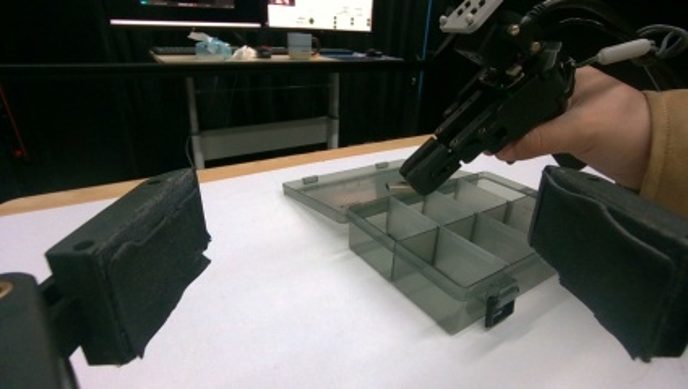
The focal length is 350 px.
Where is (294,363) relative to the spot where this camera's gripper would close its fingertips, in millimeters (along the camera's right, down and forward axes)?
(-40, 100, 100)

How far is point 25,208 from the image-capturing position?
0.405 meters

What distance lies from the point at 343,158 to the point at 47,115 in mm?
1543

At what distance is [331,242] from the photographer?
0.337m

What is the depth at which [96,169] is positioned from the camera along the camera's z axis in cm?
158.3

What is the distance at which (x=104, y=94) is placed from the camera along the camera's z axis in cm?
148.6

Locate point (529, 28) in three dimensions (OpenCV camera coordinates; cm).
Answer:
(11.8, -10.6, 22.2)

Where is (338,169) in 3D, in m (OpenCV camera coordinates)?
(-0.009, -0.038, 0.529)

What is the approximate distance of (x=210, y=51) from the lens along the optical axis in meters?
1.209

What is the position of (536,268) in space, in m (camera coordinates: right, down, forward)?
(0.147, 0.056, 0.267)

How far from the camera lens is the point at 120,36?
1395 millimetres

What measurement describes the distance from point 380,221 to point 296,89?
5.281 feet

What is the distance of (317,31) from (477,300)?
62.95 inches

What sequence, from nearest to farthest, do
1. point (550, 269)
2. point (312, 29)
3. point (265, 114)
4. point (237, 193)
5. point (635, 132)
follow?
point (635, 132) < point (550, 269) < point (237, 193) < point (312, 29) < point (265, 114)

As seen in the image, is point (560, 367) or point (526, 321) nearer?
point (560, 367)

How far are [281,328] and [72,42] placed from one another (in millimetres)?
1479

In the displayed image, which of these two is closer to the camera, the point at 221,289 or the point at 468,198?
the point at 221,289

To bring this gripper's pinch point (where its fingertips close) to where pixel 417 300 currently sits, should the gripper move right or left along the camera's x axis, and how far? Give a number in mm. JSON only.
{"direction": "right", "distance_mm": 45}

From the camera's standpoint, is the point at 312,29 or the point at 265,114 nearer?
the point at 312,29

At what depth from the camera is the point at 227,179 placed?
1.536ft

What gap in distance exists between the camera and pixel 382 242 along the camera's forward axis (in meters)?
0.274

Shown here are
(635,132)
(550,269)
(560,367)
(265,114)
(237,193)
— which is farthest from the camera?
(265,114)

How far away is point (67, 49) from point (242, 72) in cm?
68.5

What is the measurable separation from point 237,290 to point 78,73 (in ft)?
3.237

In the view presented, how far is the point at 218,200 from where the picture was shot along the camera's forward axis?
1.342ft

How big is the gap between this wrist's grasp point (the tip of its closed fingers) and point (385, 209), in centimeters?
22.7

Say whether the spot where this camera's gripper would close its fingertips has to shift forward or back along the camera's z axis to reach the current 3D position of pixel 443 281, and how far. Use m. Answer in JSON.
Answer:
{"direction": "forward", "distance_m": 0.116}
